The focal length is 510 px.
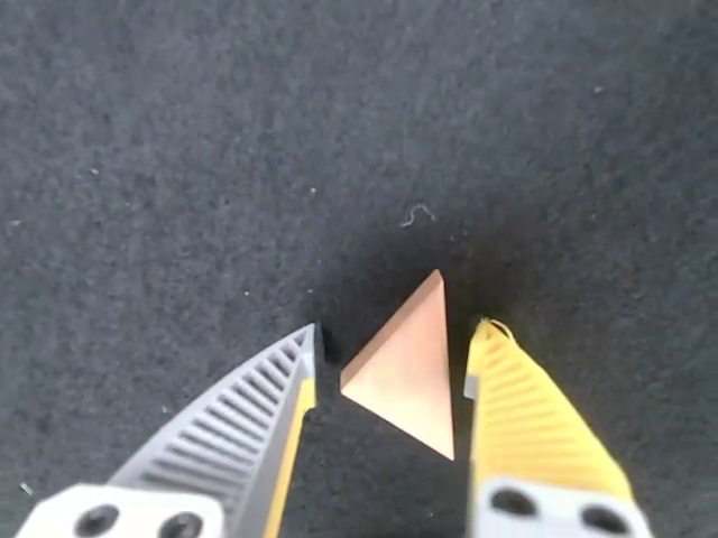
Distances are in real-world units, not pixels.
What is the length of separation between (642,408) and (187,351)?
12.7 cm

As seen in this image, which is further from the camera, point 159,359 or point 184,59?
point 159,359

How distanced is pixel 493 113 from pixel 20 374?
0.499 feet

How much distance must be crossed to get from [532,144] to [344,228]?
5.1 cm

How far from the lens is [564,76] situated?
0.12 meters

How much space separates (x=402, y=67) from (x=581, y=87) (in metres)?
0.04

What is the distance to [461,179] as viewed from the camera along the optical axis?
0.13m

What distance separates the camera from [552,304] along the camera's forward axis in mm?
135

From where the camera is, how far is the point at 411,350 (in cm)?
12.7

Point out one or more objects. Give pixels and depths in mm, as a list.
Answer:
- small pale wooden triangle (406, 363): 126 mm

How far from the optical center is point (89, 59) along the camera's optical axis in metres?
0.12

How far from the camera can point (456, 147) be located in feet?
0.41

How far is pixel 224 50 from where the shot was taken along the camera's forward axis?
122 millimetres

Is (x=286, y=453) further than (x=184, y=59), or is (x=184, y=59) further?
(x=184, y=59)

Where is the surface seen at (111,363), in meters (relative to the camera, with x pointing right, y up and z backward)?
(-0.072, -0.028, -0.148)

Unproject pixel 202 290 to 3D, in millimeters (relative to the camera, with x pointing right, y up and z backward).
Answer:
(-43, -6, -140)

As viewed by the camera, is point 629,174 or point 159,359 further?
point 159,359

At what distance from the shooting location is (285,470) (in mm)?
97
